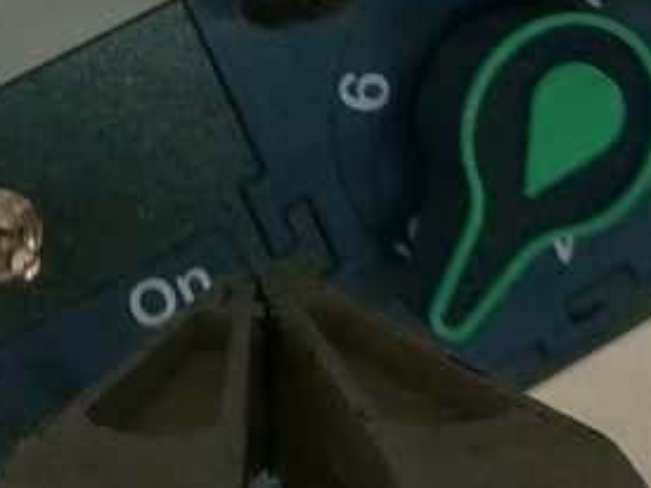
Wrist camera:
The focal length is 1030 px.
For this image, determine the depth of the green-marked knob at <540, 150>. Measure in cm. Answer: Roughly 18.9 centimeters from the viewpoint.
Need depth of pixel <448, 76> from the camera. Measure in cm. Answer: Its depth is about 19.0 centimeters.
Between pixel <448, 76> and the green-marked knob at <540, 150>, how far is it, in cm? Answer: 2.1 centimeters
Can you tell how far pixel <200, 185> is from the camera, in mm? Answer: The depth is 191 millimeters.
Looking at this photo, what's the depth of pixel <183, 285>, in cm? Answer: Close to 19.6 centimeters.
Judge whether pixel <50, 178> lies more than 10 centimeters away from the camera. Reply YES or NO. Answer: YES
